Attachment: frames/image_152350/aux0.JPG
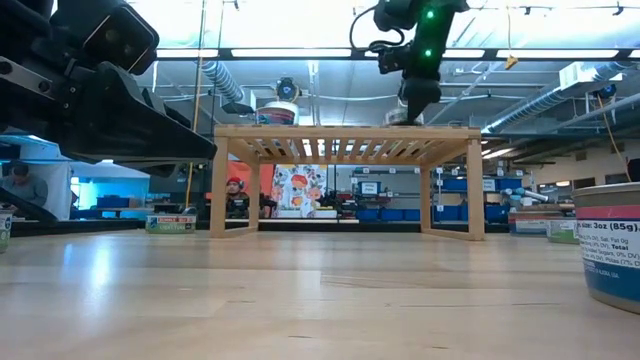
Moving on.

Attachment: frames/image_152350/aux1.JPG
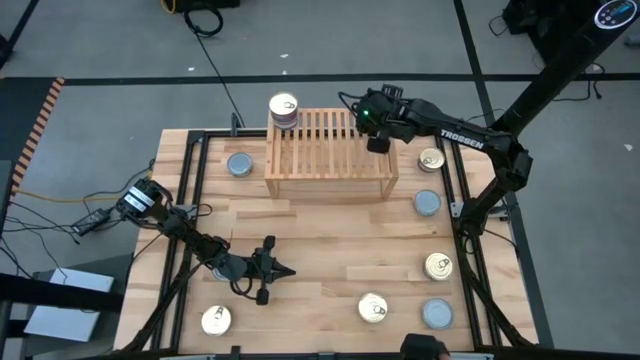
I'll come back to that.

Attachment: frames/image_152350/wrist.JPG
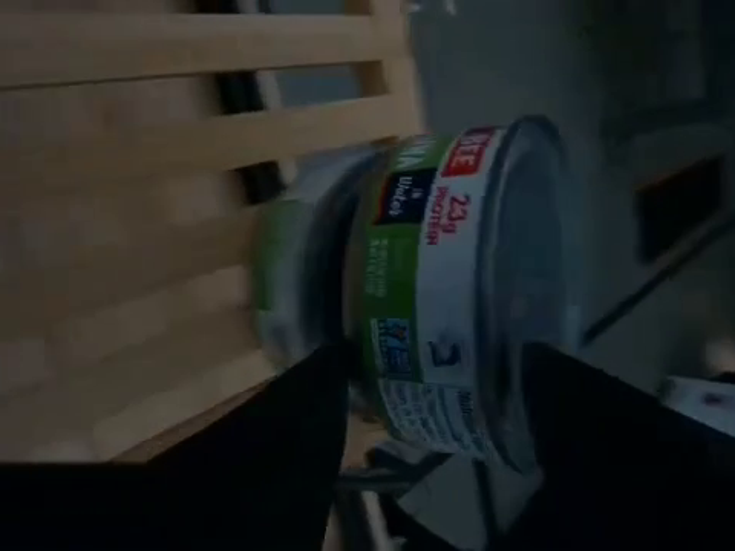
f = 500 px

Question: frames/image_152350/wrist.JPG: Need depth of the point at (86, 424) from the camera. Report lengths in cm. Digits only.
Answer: 12.4

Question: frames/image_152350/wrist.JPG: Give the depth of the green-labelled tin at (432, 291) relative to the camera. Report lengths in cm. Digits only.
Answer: 10.2

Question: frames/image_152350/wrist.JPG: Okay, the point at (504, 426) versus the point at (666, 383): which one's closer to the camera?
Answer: point at (504, 426)

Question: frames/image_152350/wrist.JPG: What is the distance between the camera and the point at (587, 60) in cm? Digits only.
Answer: 206.2

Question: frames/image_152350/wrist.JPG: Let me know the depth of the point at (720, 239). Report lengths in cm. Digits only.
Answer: 314.1

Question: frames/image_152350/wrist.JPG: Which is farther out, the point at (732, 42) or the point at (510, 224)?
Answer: point at (732, 42)

